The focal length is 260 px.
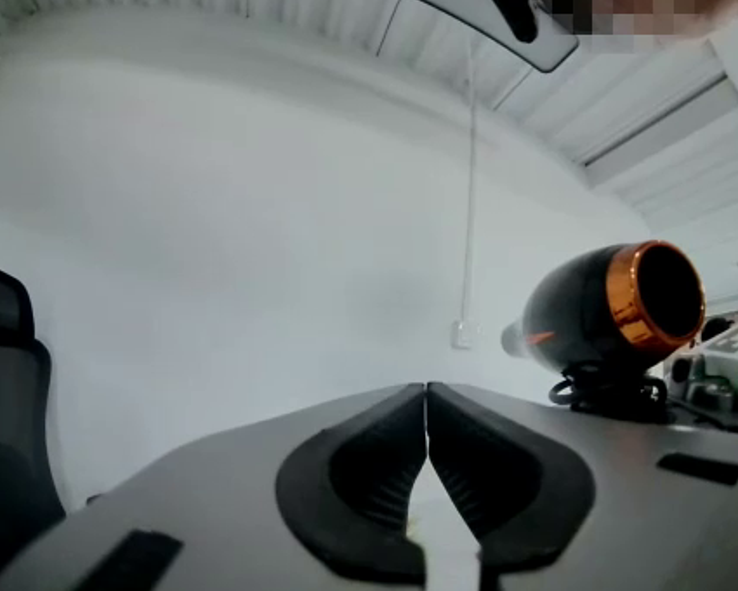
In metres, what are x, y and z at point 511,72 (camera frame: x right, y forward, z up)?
(0.628, 0.849, 1.060)

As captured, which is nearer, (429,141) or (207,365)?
(207,365)

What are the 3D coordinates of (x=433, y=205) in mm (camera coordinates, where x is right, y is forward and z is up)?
(230, 904, 330)

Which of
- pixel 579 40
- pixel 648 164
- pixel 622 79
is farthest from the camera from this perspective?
pixel 648 164

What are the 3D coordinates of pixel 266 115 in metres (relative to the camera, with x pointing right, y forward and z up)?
(-0.395, 0.811, 0.624)

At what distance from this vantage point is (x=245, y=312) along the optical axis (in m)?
0.719

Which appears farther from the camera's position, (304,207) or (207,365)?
(304,207)

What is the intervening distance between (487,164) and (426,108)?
0.381 metres

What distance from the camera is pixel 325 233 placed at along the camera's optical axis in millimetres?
800

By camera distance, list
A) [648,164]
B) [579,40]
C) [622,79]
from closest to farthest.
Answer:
[579,40]
[622,79]
[648,164]

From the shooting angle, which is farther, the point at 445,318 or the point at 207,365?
the point at 445,318

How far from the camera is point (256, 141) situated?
0.790 metres

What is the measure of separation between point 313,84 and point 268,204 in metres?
0.570

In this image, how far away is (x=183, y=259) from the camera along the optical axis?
0.697 metres

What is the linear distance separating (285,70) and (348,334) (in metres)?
1.060

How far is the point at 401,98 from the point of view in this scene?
0.957 meters

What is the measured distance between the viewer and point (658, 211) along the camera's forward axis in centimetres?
131.6

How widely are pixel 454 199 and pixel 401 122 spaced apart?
0.395 metres

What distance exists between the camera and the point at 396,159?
0.901 m

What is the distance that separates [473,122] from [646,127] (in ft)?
3.550

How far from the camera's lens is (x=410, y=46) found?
2.913 feet

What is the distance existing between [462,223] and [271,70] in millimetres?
1003

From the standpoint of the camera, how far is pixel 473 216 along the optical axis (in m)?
0.939
